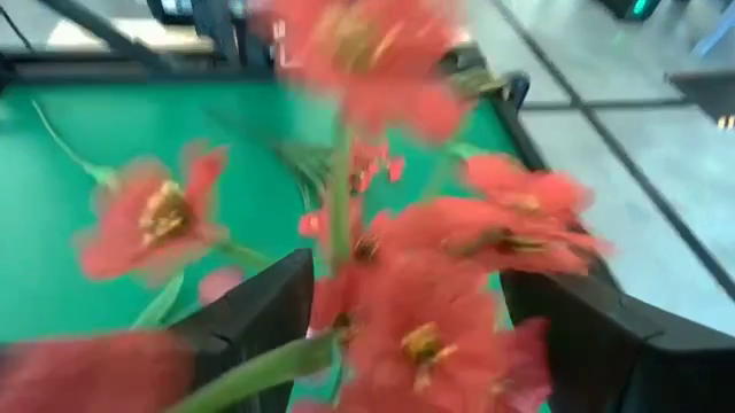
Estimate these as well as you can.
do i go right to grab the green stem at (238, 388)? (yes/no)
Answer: no
